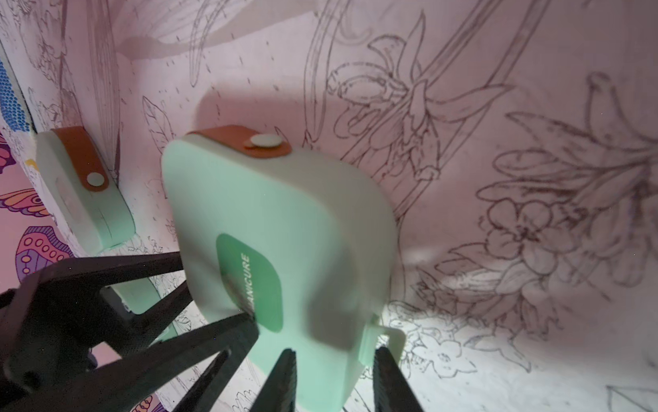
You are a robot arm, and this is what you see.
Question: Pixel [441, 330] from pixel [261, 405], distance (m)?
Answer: It's about 0.07 metres.

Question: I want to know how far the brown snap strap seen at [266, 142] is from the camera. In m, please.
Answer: Roughly 0.10 metres from the viewpoint.

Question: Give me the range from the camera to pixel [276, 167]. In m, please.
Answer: Pixel [276, 167] sits about 0.09 metres away.

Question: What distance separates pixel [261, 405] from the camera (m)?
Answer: The camera is 0.07 metres from pixel [261, 405].

